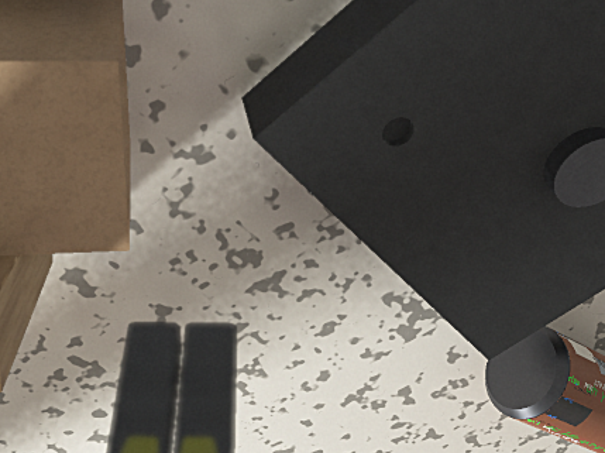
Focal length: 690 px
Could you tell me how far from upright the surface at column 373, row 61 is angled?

90 deg

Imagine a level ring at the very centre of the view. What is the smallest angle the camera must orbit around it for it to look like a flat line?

51 deg

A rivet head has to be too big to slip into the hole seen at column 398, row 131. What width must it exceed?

1.2 cm

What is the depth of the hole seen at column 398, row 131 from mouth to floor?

0.4 cm

